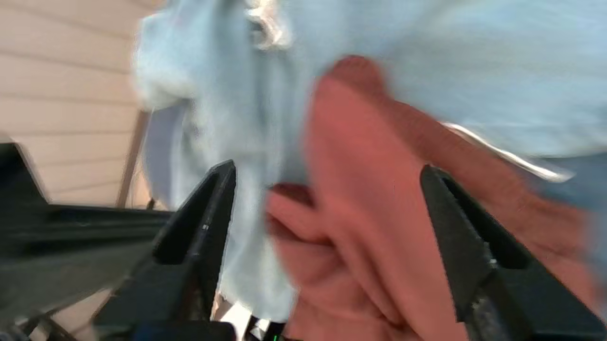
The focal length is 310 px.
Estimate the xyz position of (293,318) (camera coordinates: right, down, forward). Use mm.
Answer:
(-13, 163, 335)

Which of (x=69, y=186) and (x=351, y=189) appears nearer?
(x=351, y=189)

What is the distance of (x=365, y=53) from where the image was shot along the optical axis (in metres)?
0.285

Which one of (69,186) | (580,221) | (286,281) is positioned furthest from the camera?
(69,186)

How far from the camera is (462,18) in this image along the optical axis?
0.255m

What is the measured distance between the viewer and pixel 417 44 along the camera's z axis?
0.271m

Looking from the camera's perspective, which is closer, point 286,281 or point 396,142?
point 396,142

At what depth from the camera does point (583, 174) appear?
24.5 cm

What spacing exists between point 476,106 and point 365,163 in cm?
11.1

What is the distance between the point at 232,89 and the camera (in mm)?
289

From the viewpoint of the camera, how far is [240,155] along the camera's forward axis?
307 millimetres

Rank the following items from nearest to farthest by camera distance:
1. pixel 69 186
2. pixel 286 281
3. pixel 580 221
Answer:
pixel 580 221 → pixel 286 281 → pixel 69 186

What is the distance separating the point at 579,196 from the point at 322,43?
0.833ft

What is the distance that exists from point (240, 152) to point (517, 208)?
24.7cm

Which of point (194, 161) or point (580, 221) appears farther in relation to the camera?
point (194, 161)

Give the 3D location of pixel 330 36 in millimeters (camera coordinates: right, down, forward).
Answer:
(23, -125, 281)

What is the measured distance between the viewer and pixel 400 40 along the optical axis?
274mm

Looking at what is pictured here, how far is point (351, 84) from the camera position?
25.0 cm

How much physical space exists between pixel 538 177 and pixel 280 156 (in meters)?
0.226

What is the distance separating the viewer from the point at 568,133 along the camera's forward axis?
0.785 feet

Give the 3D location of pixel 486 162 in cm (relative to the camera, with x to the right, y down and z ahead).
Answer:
(14.6, -0.7, 24.6)

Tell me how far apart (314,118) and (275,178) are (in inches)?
3.16

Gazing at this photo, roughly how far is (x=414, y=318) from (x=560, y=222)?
0.138 meters
